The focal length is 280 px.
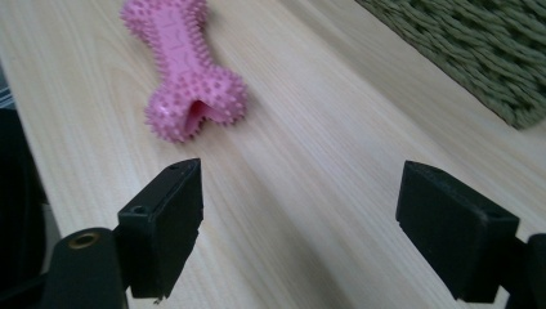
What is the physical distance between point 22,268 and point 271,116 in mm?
220

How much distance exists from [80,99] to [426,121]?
22.6cm

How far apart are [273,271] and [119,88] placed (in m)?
0.159

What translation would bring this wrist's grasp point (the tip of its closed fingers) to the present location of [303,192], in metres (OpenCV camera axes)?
(0.008, 0.014, 0.040)

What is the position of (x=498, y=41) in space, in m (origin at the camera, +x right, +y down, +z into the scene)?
(0.113, -0.056, 0.139)

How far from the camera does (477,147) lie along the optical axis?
0.505 ft

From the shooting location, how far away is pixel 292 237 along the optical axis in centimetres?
14.3

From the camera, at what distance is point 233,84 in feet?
0.499

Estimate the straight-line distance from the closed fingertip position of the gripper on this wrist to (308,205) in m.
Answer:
0.044

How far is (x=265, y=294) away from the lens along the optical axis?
134 millimetres

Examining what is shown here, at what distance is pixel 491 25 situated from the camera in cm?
13.8

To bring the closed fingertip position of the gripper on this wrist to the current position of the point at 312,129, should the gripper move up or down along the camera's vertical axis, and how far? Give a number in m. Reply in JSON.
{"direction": "up", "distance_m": 0.021}

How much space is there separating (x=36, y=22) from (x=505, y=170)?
348 millimetres

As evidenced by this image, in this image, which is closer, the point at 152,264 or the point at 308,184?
the point at 152,264

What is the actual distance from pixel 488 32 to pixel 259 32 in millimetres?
137

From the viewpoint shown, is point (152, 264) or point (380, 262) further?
point (380, 262)

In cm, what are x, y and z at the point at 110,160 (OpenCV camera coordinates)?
(-9.9, 0.4, 17.1)

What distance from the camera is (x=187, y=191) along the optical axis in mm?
82

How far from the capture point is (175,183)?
78mm

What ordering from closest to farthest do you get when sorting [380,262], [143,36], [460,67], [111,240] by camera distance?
[111,240], [380,262], [460,67], [143,36]

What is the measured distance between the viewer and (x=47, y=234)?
0.754 ft

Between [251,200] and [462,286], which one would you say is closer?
[462,286]

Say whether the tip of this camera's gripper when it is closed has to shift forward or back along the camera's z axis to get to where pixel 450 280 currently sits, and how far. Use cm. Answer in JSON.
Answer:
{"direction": "back", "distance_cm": 4.0}

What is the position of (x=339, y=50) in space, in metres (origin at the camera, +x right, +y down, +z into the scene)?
(0.045, -0.070, 0.189)

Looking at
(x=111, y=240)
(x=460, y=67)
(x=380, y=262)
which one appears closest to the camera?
(x=111, y=240)

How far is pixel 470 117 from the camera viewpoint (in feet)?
0.529

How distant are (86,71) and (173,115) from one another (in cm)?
10.7
